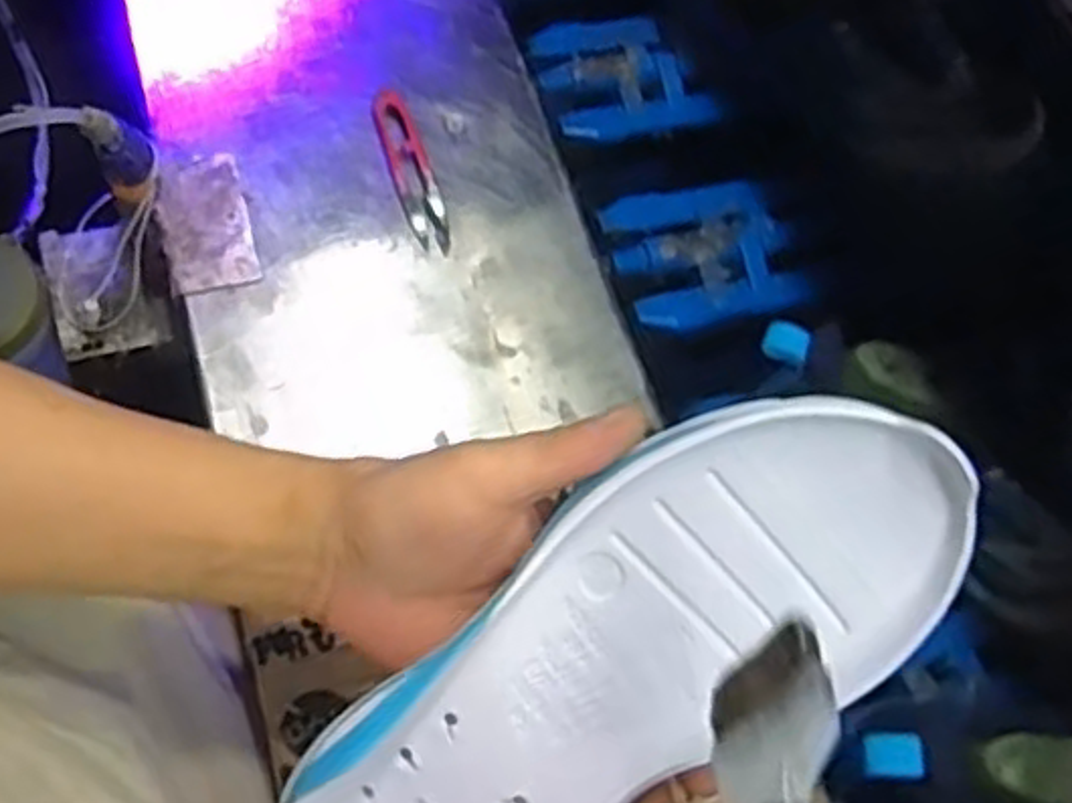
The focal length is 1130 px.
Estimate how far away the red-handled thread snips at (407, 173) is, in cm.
66.9
